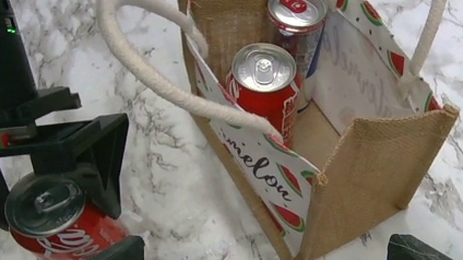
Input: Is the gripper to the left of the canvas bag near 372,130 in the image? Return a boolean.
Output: True
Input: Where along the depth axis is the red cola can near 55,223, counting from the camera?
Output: 0.29 m.
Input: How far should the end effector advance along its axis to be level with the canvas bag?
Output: 0.14 m.
